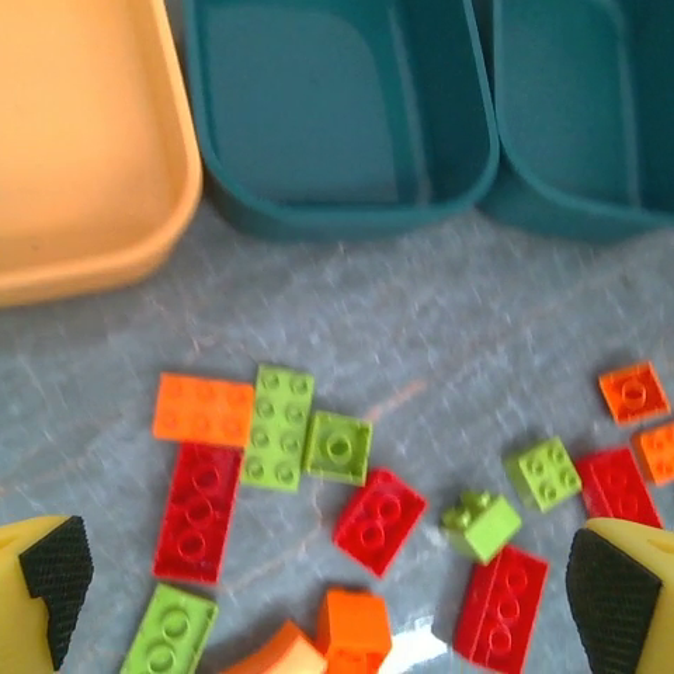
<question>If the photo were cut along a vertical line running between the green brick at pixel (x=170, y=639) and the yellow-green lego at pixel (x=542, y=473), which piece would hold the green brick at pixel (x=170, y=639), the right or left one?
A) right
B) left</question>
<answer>B)</answer>
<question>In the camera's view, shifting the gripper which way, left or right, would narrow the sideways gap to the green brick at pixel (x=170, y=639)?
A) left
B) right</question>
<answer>A)</answer>
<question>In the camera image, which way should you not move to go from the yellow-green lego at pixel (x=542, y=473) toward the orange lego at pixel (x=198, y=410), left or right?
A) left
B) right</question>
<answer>B)</answer>
